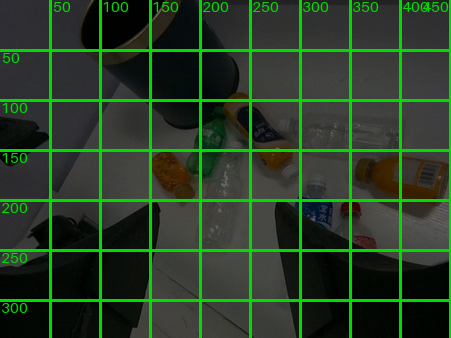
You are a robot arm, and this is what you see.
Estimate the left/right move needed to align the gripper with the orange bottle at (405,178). right 25.7 cm
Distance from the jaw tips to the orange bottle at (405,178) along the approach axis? 15.9 cm
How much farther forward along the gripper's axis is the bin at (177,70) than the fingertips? 39.5 cm
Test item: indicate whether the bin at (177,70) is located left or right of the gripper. left
